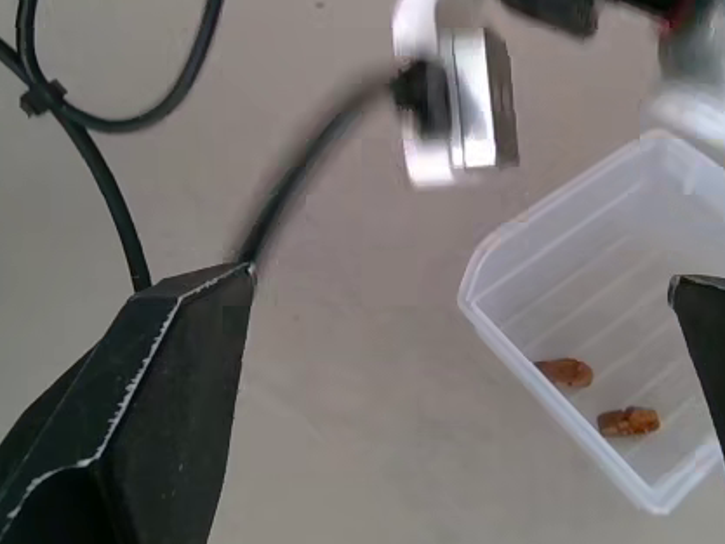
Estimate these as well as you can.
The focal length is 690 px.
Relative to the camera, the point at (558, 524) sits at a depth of 9.0 inches.
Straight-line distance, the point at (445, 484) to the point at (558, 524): 1.6 inches.
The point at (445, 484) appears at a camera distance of 9.6 inches.
